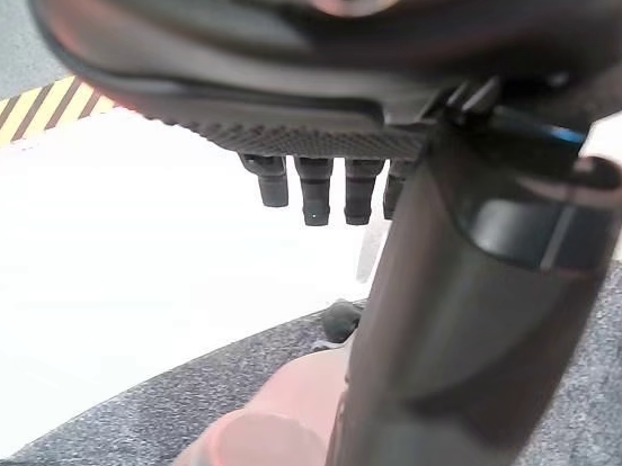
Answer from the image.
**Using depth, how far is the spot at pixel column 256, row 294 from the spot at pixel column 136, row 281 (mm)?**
A straight line from the spot at pixel column 256, row 294 to the spot at pixel column 136, row 281 would be 181 mm long.

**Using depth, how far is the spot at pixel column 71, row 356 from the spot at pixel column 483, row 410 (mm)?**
A straight line from the spot at pixel column 71, row 356 to the spot at pixel column 483, row 410 would be 614 mm long.

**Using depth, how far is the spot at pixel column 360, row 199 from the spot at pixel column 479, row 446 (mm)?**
A straight line from the spot at pixel column 360, row 199 to the spot at pixel column 479, row 446 would be 137 mm long.

